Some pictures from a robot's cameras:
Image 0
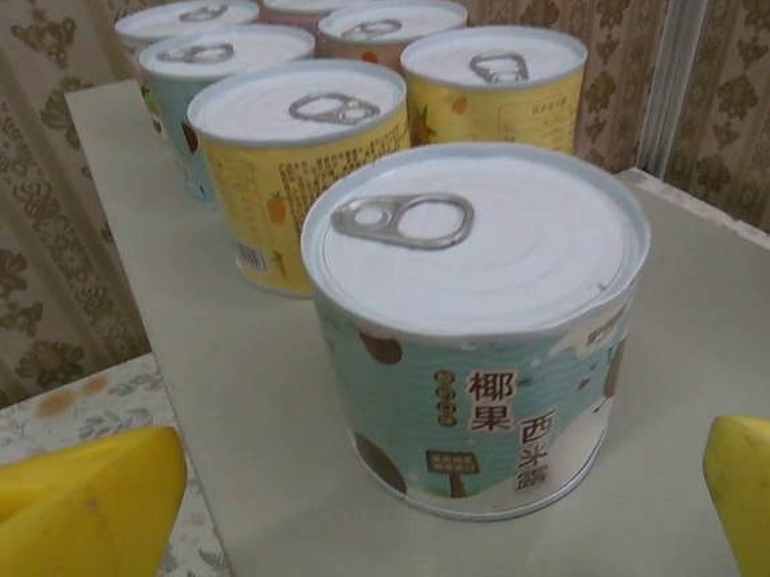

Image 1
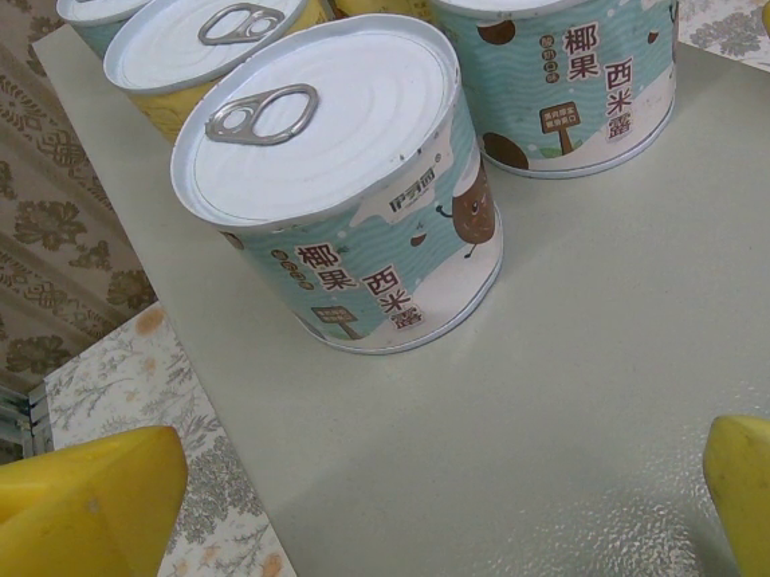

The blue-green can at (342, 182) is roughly 6.5 cm across.
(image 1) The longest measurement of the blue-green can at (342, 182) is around 9.5 cm.
